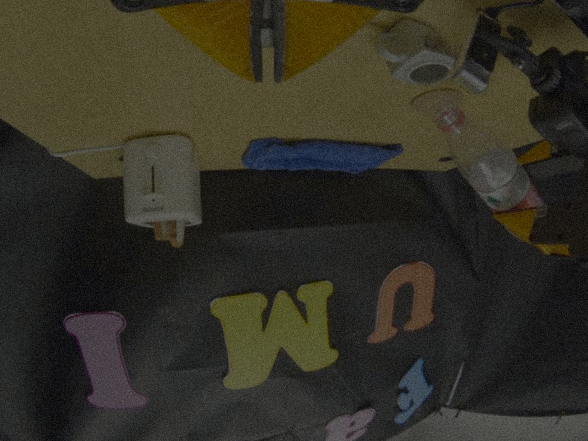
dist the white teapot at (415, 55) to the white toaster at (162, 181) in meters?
0.411 meters
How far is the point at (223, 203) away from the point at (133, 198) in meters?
0.307 meters
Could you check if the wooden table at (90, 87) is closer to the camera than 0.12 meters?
no
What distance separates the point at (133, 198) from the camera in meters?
0.426 meters
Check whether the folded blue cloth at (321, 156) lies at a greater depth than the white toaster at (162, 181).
yes
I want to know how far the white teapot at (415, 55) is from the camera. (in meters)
0.198 meters
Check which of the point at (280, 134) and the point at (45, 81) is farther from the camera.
the point at (280, 134)
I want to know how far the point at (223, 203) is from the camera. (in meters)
0.722 meters
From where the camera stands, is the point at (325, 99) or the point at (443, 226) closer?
the point at (325, 99)
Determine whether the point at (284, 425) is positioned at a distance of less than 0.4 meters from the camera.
no
